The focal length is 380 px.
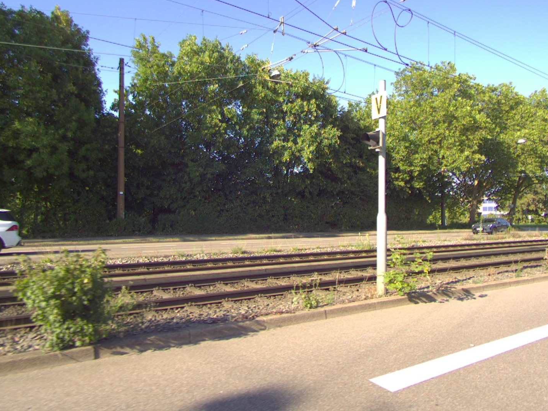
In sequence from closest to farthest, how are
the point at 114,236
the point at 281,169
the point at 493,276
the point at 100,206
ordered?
the point at 493,276, the point at 114,236, the point at 100,206, the point at 281,169

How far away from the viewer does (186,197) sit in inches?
1159

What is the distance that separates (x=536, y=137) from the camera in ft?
159

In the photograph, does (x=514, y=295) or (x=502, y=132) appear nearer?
(x=514, y=295)

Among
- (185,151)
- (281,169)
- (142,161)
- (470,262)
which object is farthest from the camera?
(281,169)

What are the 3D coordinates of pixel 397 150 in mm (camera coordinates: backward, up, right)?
(-39447, 5302, 12298)

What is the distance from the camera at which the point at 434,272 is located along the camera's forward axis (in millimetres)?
9795

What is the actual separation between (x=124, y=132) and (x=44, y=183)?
20.8 ft

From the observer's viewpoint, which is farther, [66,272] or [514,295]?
[66,272]

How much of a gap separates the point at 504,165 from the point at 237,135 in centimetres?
3160

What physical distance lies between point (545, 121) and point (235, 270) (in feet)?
169

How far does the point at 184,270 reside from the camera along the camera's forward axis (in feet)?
27.2

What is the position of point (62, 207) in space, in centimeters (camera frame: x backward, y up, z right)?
(-2363, -13, -1384)

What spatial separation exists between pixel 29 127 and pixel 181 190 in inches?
452

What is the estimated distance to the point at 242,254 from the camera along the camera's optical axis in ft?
39.2

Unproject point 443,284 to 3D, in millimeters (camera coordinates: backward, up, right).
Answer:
(-7191, -1382, 3062)

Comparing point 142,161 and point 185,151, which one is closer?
point 142,161

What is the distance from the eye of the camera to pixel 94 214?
78.3 ft

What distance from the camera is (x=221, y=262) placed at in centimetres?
976

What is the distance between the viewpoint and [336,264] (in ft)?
33.0

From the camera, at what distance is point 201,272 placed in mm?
8357

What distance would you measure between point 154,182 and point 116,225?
4970 mm

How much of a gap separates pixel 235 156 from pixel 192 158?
3946mm
